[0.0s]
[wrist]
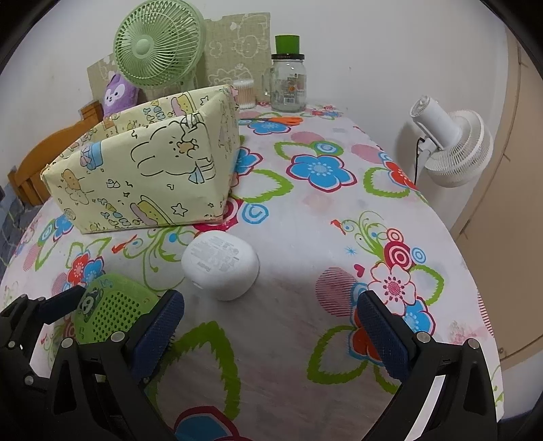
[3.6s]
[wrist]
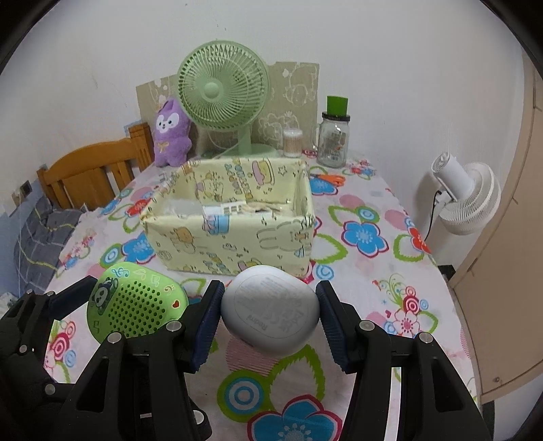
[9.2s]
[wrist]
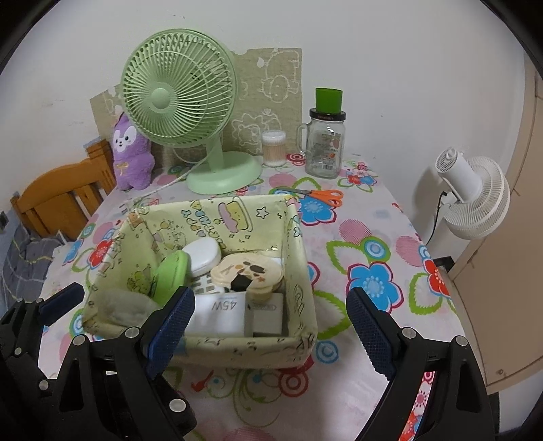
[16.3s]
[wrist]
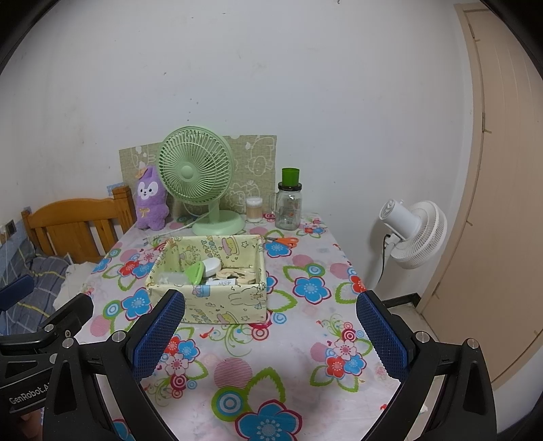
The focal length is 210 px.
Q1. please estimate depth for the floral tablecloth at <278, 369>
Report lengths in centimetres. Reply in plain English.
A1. The camera is 26.9 cm from the floral tablecloth at <278, 369>.

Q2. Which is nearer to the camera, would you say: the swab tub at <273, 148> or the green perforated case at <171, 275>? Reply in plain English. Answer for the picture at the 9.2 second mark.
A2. The green perforated case is nearer the lens.

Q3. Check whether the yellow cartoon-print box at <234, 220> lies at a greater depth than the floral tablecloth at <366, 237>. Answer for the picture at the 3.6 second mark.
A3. No.

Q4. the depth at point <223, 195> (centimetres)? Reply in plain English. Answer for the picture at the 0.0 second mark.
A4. 17.2 cm.

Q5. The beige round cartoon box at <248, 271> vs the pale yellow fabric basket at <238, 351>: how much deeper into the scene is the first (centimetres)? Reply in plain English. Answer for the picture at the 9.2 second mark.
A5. I'd say 11.4 cm.

